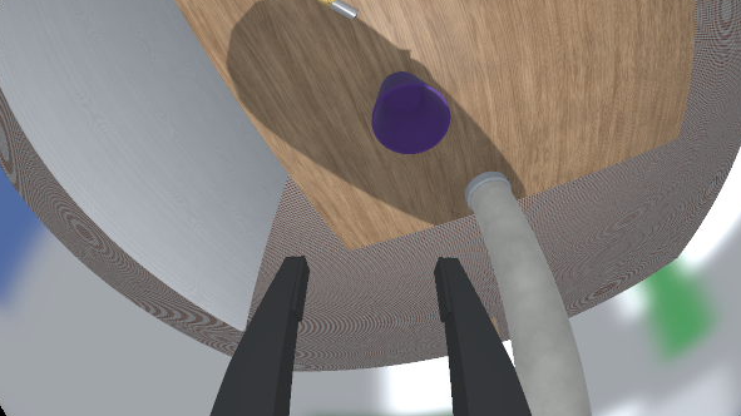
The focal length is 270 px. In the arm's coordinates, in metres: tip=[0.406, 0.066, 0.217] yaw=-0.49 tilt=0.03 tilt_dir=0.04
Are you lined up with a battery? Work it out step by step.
Battery: at (337, 5)
Spot straight below the gripper: (367, 83)
Offset right in the picture ≈ -0.035 m
Offset up in the picture ≈ 0.108 m
Picture right, in the arm's axes = (cos(yaw), sin(yaw)) = (cos(-0.49), sin(-0.49)) = (0.882, -0.471)
Picture up, in the arm's axes = (-sin(yaw), cos(yaw)) = (0.471, 0.882)
Move = offset right × picture right + offset up × picture up = -0.035 × (0.882, -0.471) + 0.108 × (0.471, 0.882) = (0.020, 0.112) m
Goal = tip + move = (0.406, 0.066) + (0.020, 0.112) = (0.426, 0.178) m
Length of the move = √(0.020² + 0.112²) = 0.114 m
Lined up (within 0.02 m)? 0.114 ≥ 0.02, so no
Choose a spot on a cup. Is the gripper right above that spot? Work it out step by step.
Cup: at (409, 114)
Spot straight below the gripper: (367, 83)
Offset right in the picture ≈ 0.058 m
Offset up in the picture ≈ -0.039 m
Picture right, in the arm's axes = (cos(yaw), sin(yaw)) = (cos(-0.49), sin(-0.49)) = (0.882, -0.471)
Picture up, in the arm's axes = (-sin(yaw), cos(yaw)) = (0.471, 0.882)
Move = offset right × picture right + offset up × picture up = 0.058 × (0.882, -0.471) + (-0.039) × (0.471, 0.882) = (0.033, -0.062) m
Goal = tip + move = (0.406, 0.066) + (0.033, -0.062) = (0.439, 0.004) m
Length of the move = √(0.033² + (-0.062)²) = 0.070 m
Lined up (within 0.02 m)? 0.070 ≥ 0.02, so no
